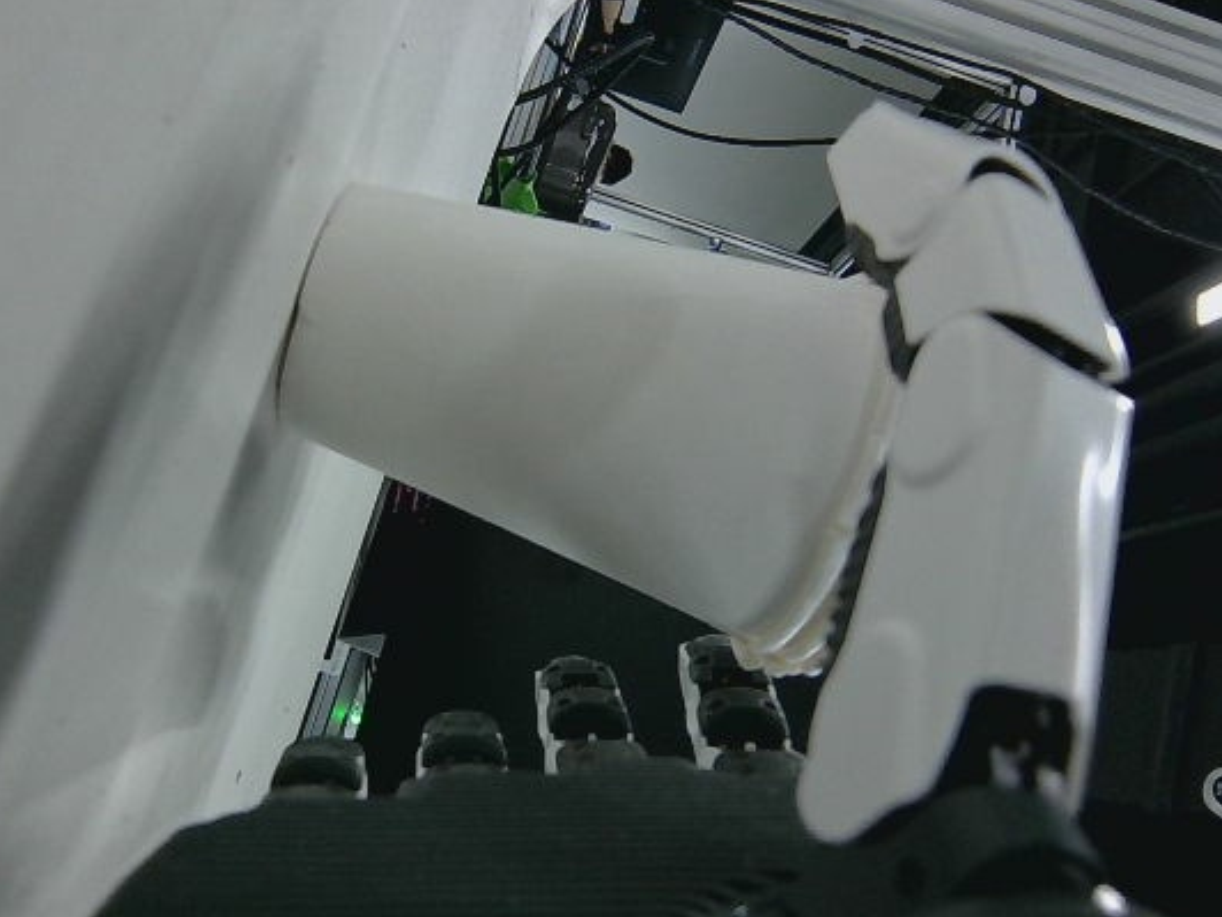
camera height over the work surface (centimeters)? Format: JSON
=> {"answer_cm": 4.1}
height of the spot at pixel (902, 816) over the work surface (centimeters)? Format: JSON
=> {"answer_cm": 7.6}
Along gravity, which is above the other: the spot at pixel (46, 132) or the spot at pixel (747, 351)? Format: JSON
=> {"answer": "spot at pixel (747, 351)"}
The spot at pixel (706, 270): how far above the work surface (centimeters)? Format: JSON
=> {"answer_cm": 6.9}
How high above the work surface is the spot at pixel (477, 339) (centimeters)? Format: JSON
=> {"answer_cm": 3.4}
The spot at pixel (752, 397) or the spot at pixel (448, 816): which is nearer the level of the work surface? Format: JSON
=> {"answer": "spot at pixel (448, 816)"}
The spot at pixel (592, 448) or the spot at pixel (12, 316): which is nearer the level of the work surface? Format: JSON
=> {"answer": "spot at pixel (12, 316)"}
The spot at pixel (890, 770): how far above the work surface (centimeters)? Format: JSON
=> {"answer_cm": 7.4}
